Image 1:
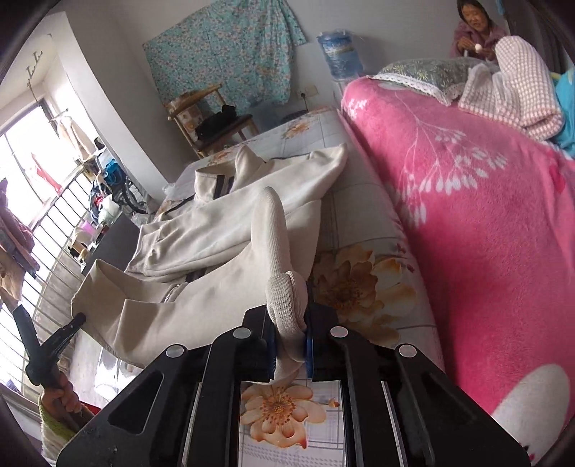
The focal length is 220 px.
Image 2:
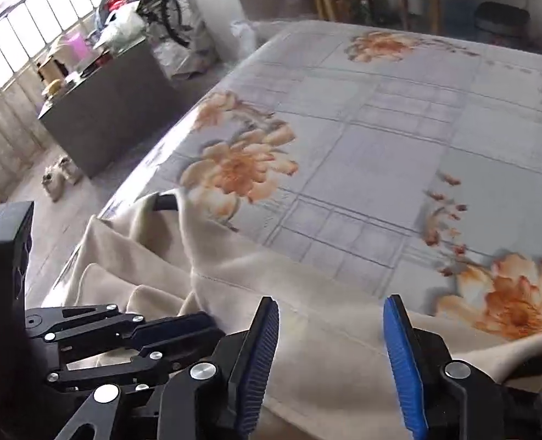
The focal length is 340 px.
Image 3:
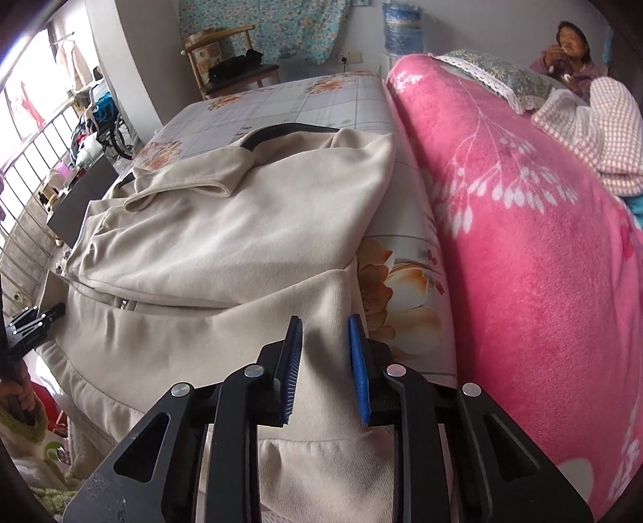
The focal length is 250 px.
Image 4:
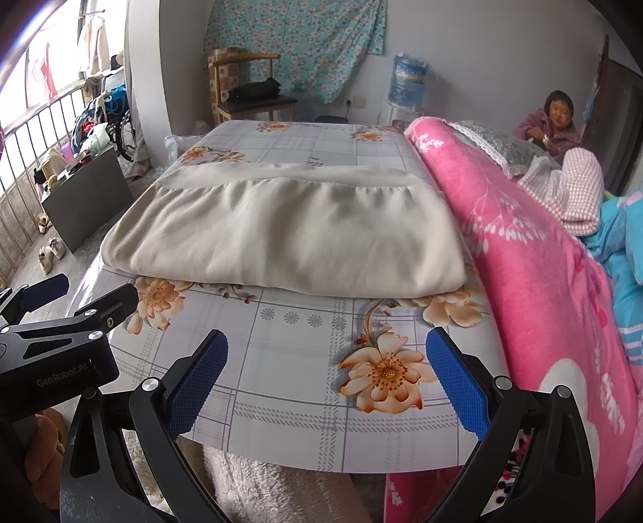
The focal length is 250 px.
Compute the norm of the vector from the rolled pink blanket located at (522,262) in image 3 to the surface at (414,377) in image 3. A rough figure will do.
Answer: 14 cm
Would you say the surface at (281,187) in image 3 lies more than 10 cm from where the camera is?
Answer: yes
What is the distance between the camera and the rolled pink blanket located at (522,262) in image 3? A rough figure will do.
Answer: 14 cm
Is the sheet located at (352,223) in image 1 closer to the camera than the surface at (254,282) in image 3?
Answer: no
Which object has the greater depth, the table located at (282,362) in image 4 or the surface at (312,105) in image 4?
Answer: the surface at (312,105) in image 4
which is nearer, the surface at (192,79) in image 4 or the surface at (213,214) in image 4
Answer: the surface at (213,214) in image 4
